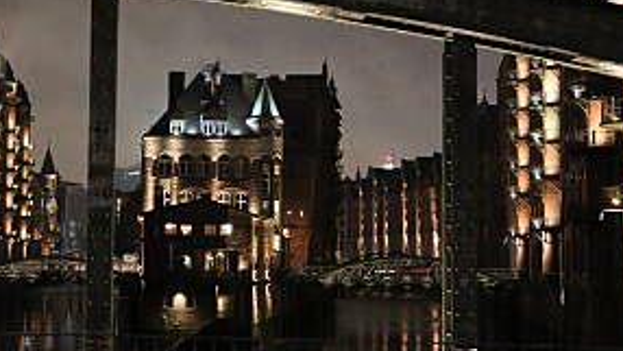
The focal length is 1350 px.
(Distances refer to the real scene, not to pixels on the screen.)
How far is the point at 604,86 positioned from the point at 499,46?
40.2 m

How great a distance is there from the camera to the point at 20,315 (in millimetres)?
73694

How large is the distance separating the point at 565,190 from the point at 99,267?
182ft

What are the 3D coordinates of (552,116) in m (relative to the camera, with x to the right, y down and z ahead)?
(12.87, -3.17, 73.12)

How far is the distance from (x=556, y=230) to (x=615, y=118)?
2783cm

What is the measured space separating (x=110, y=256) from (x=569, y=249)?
53.8m

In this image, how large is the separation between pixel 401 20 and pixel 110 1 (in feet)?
7.14

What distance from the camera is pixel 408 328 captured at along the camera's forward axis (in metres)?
69.5

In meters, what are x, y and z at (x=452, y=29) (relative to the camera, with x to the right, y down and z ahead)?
(1.02, -1.07, 9.89)

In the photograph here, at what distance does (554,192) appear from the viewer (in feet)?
239

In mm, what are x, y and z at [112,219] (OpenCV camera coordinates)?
(-1479, 324, 9988)

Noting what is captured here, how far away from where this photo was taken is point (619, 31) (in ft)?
32.6

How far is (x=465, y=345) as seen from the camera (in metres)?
10.1

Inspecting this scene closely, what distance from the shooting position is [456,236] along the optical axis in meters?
10.4

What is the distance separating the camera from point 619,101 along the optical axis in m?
47.0

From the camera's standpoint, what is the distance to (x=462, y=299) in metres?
10.3

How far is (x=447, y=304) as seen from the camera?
1040 centimetres
